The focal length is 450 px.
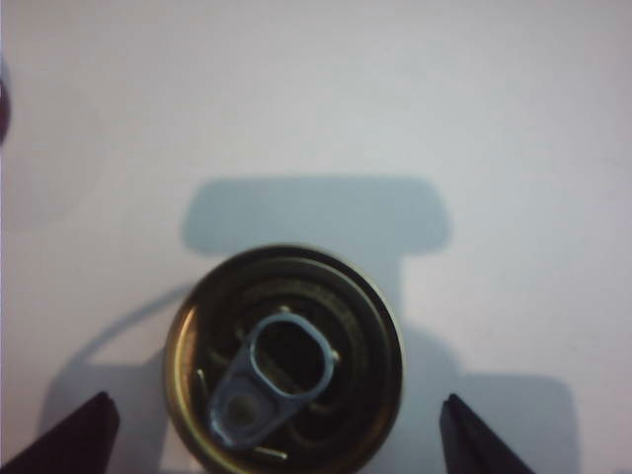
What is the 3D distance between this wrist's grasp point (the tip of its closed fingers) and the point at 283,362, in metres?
0.010

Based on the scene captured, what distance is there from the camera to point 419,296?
0.443ft

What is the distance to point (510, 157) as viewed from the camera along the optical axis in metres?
0.141

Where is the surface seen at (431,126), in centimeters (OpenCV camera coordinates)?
(3.5, -3.5, 14.4)

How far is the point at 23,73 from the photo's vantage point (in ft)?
0.521

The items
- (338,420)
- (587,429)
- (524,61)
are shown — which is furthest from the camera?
(524,61)

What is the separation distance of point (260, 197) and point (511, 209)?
0.078 meters

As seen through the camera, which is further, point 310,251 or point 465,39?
point 465,39

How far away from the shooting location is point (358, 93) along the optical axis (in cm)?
14.8

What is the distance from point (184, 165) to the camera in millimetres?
148

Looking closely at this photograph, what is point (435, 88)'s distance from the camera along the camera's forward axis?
5.77 inches

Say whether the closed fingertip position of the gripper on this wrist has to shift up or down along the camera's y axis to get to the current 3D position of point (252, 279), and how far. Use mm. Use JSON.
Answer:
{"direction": "up", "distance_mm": 27}

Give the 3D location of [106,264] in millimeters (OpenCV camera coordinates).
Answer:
(-69, 9, 144)

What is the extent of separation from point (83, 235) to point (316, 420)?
0.098 meters

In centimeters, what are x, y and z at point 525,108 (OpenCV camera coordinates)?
(6.5, -4.0, 14.3)

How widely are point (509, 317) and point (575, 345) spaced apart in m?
0.020

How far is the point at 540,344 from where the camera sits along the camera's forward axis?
13.0cm

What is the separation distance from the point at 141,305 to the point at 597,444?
139mm

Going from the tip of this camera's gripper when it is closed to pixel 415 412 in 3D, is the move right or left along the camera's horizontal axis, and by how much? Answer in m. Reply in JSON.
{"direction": "right", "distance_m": 0.036}

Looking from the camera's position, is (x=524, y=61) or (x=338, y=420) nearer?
(x=338, y=420)

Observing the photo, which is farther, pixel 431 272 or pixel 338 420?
pixel 431 272

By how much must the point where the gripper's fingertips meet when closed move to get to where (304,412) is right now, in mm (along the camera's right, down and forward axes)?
(5, 2, 4)

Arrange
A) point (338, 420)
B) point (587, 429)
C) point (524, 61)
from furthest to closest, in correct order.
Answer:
point (524, 61) > point (587, 429) > point (338, 420)

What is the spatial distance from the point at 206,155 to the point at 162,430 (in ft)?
0.281

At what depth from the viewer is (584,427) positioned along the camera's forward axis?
126mm

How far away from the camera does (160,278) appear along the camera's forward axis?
5.59 inches

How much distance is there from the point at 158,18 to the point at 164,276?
0.091 m
